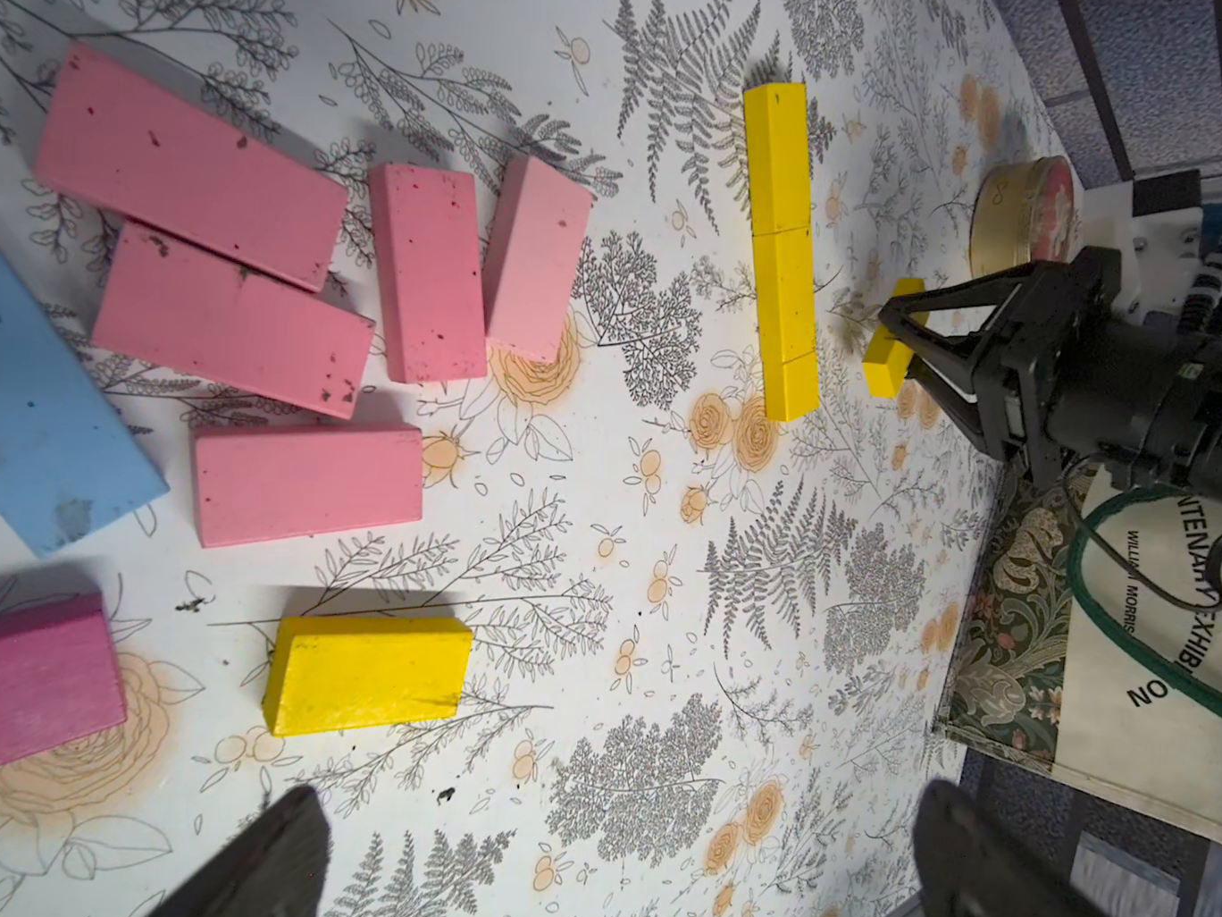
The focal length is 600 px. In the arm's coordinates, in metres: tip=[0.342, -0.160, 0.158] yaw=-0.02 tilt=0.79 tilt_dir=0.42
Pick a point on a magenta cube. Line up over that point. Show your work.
Magenta cube: pixel (25, 679)
Where the gripper would land: (329, 581)
Offset right in the picture ≈ -0.071 m
Offset up in the picture ≈ -0.001 m
Picture right, in the arm's axes = (cos(yaw), sin(yaw)) = (cos(-0.02), sin(-0.02)) = (1.000, -0.020)
Picture up, in the arm's axes = (-sin(yaw), cos(yaw)) = (0.020, 1.000)
Move = offset right × picture right + offset up × picture up = -0.071 × (1.000, -0.020) + (-0.001) × (0.020, 1.000) = (-0.071, 0.000) m
New position = tip + move = (0.342, -0.160) + (-0.071, 0.000) = (0.271, -0.160) m
Length of the move = √((-0.071)² + 0.000²) = 0.071 m
Already lined up (within 0.02 m)? 0.071 ≥ 0.02, so no
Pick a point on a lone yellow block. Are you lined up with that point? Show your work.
Lone yellow block: pixel (369, 675)
Where the gripper would land: (329, 581)
Offset right in the picture ≈ 0.006 m
Offset up in the picture ≈ -0.027 m
Picture right, in the arm's axes = (cos(yaw), sin(yaw)) = (cos(-0.02), sin(-0.02)) = (1.000, -0.020)
Picture up, in the arm's axes = (-sin(yaw), cos(yaw)) = (0.020, 1.000)
Move = offset right × picture right + offset up × picture up = 0.006 × (1.000, -0.020) + (-0.027) × (0.020, 1.000) = (0.005, -0.027) m
New position = tip + move = (0.342, -0.160) + (0.005, -0.027) = (0.347, -0.187) m
Length of the move = √(0.005² + (-0.027)²) = 0.027 m
Lined up (within 0.02 m)? 0.027 ≥ 0.02, so no
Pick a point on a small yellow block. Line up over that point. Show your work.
Small yellow block: pixel (891, 362)
Where the gripper would land: (329, 581)
Offset right in the picture ≈ 0.291 m
Offset up in the picture ≈ 0.064 m
Picture right, in the arm's axes = (cos(yaw), sin(yaw)) = (cos(-0.02), sin(-0.02)) = (1.000, -0.020)
Picture up, in the arm's axes = (-sin(yaw), cos(yaw)) = (0.020, 1.000)
Move = offset right × picture right + offset up × picture up = 0.291 × (1.000, -0.020) + 0.064 × (0.020, 1.000) = (0.292, 0.058) m
New position = tip + move = (0.342, -0.160) + (0.292, 0.058) = (0.634, -0.102) m
Length of the move = √(0.292² + 0.058²) = 0.298 m
Already lined up (within 0.02 m)? 0.298 ≥ 0.02, so no
